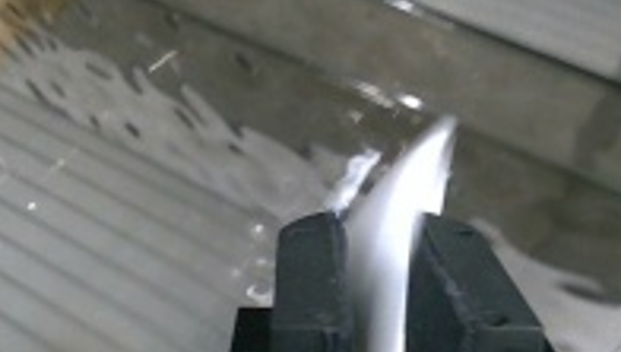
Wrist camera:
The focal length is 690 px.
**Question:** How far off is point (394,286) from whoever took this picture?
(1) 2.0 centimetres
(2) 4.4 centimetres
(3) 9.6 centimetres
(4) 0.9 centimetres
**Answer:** 3

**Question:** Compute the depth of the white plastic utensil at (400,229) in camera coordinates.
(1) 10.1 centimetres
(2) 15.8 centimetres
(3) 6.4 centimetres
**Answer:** 1

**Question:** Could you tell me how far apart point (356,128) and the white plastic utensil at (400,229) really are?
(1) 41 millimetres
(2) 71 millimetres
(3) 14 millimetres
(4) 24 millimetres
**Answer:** 2

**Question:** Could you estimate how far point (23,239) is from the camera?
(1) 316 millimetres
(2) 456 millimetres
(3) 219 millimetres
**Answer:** 3

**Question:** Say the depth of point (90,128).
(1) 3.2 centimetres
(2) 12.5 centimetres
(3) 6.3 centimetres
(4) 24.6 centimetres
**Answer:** 4

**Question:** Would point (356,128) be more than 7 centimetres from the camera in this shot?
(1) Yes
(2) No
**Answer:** 1

